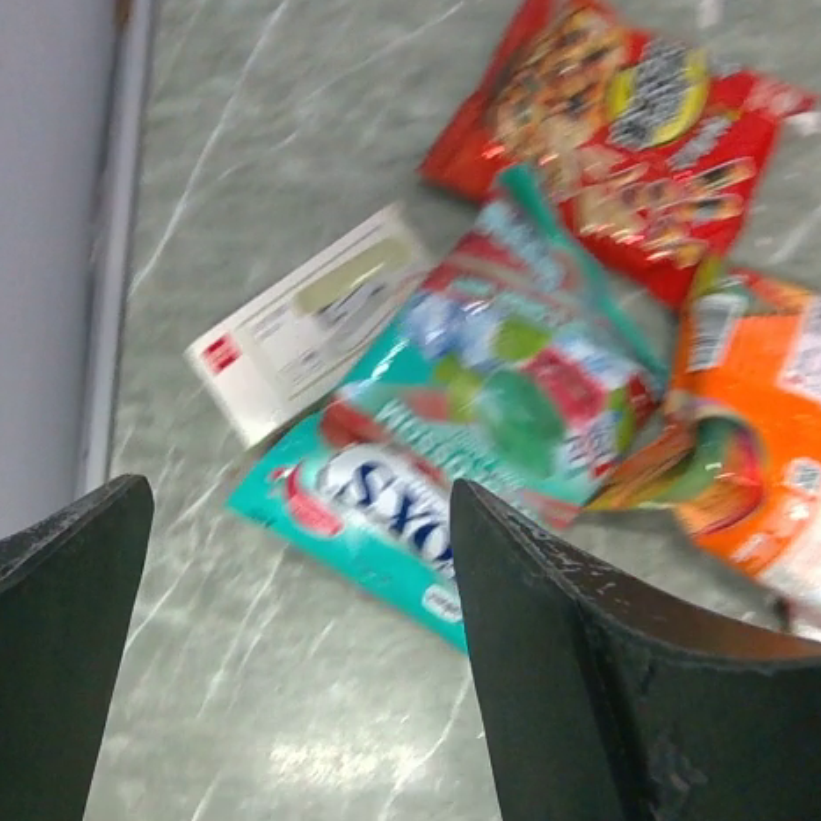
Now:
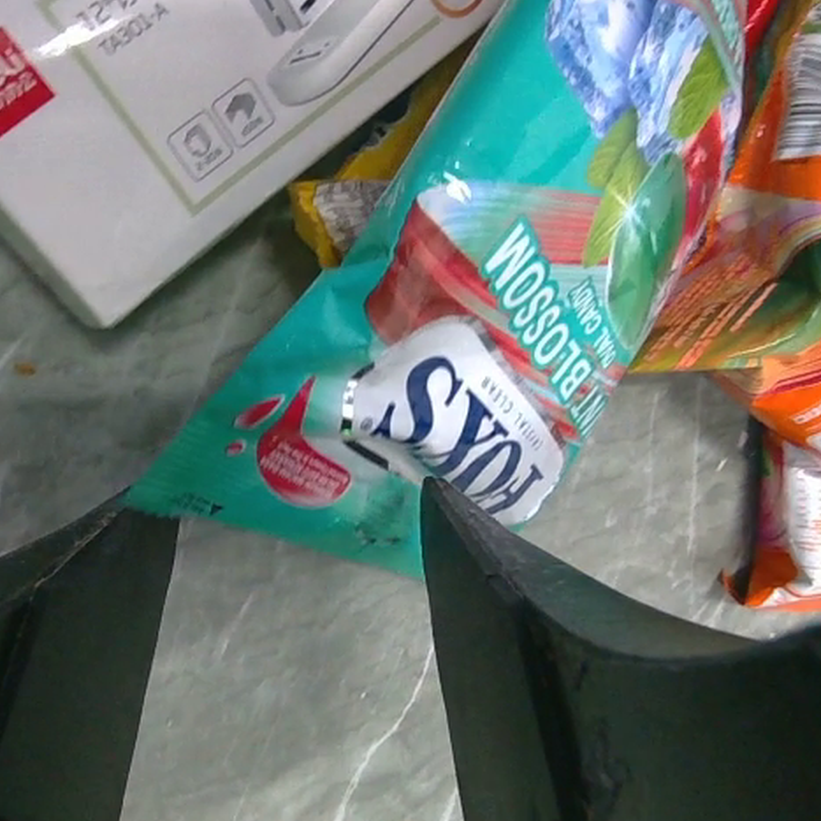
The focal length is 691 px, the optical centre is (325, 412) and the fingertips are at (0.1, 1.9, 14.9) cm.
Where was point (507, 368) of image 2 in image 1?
[424, 476]
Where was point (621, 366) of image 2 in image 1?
[546, 494]
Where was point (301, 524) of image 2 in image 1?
[319, 545]
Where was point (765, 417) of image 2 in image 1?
[714, 556]
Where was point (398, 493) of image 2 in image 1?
[371, 540]
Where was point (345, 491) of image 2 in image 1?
[339, 531]
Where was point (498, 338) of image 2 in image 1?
[412, 458]
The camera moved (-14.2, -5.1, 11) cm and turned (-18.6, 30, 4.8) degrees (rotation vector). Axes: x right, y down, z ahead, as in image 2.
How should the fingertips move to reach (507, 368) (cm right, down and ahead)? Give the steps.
In image 1: (424, 476)
Lens distortion: small
With the camera's turn undone = (424, 476) rotated by (18.6, -30, -4.8) degrees = (38, 247)
Shift in x = 38 - 507 = -469 px
Pixels from centre = 38 - 325 = -287 px
Depth = (focal length · move right - pixels from centre · move ahead) / shift = (691 · (-14.2) - (-287) · 11) / (-469) = (-9812.2 - (-3157)) / (-469) = -6655.2 / (-469) = 14.2 cm
Right of the camera = (x - centre x) · depth / focal length = (507 - 325) · 14.2 / 691 = 3.7 cm
Down from the camera = (y - centre y) · depth / focal length = (368 - 412) · 14.2 / 691 = -0.9 cm
Offset = (right, down, depth) - fingertips = (3.7, -0.9, 14.2) - (0.1, 1.9, 14.9) = (3.6, -2.8, -0.7) cm
Between the fingers? no
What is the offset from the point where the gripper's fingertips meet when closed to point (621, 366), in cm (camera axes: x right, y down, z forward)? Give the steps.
In image 1: (546, 494)
Lens distortion: small
With the camera's turn undone = (546, 494) rotated by (18.6, -30, -4.8) degrees = (169, 260)
Shift in x = 169 - 621 = -452 px
Pixels from centre = 169 - 325 = -156 px
Depth = (focal length · move right - pixels from centre · move ahead) / shift = (691 · (-14.2) - (-156) · 11) / (-452) = (-9812.2 - (-1716)) / (-452) = -8096.2 / (-452) = 17.9 cm
Right of the camera = (x - centre x) · depth / focal length = (621 - 325) · 17.9 / 691 = 7.7 cm
Down from the camera = (y - centre y) · depth / focal length = (366 - 412) · 17.9 / 691 = -1.2 cm
Offset = (right, down, depth) - fingertips = (7.7, -1.2, 17.9) - (0.1, 1.9, 14.9) = (7.6, -3.1, 3.0) cm
Between the fingers? no
